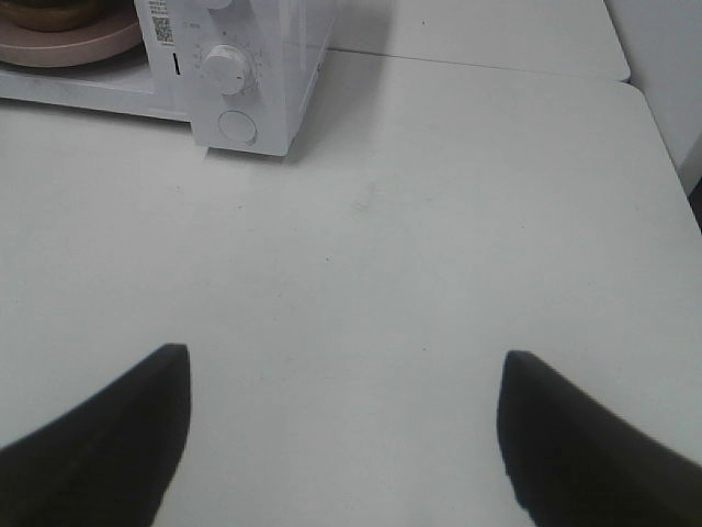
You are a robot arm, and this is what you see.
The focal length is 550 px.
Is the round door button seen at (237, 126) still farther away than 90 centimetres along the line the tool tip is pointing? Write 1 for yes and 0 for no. 0
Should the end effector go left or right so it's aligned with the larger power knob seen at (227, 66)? Left, that's it.
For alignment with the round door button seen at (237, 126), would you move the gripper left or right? From what I can see, left.
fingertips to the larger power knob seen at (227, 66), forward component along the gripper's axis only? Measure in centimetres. About 37.4 centimetres.
